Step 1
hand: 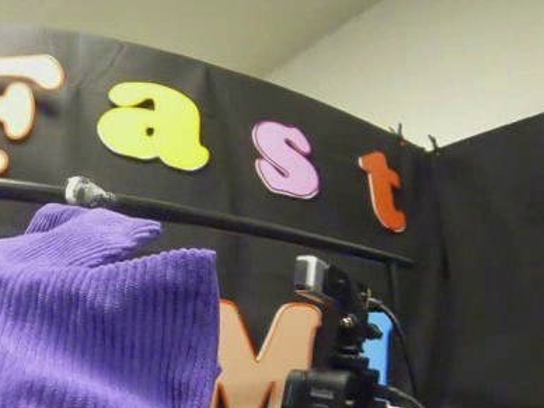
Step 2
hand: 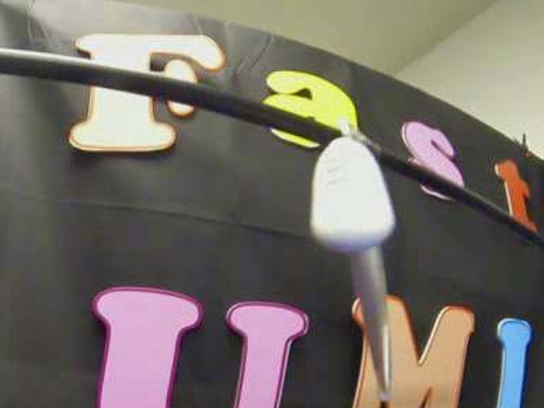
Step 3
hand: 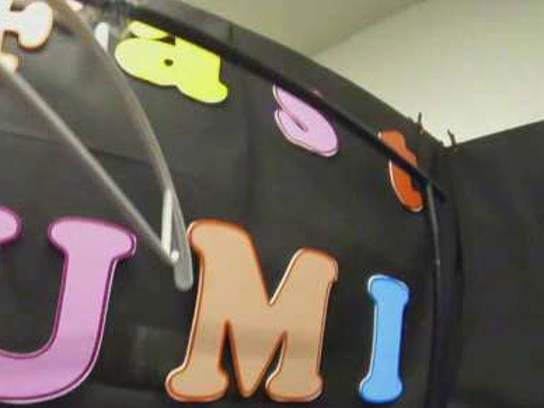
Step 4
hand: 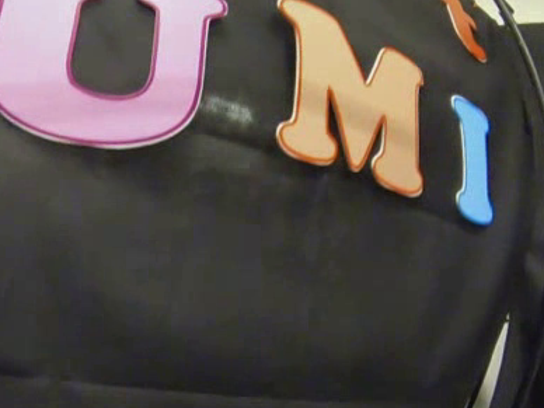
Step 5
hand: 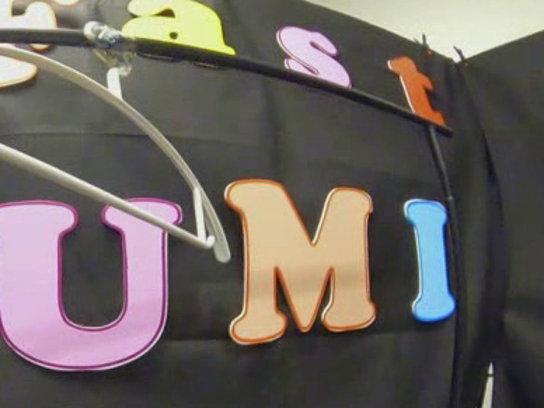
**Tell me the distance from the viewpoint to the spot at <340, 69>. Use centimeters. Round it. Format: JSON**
{"value_cm": 106}

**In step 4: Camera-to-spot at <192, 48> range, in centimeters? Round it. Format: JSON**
{"value_cm": 53}

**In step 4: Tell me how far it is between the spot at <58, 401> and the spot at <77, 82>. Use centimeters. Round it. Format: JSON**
{"value_cm": 40}

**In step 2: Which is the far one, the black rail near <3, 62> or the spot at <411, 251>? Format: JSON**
{"value": "spot at <411, 251>"}

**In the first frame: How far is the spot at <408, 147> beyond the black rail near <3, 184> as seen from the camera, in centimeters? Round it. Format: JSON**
{"value_cm": 122}

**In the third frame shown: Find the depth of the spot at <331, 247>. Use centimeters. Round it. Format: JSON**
{"value_cm": 84}

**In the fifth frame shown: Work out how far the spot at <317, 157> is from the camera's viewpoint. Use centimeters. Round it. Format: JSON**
{"value_cm": 86}

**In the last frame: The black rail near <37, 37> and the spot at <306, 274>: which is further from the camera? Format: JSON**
{"value": "spot at <306, 274>"}

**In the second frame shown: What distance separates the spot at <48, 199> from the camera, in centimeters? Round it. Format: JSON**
{"value_cm": 57}

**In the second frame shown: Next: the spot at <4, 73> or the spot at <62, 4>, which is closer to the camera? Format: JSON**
{"value": "spot at <4, 73>"}

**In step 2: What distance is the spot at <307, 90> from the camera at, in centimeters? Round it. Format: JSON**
{"value_cm": 93}

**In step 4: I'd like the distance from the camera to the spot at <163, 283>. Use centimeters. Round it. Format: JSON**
{"value_cm": 47}

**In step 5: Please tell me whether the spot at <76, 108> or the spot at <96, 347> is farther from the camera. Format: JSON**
{"value": "spot at <76, 108>"}

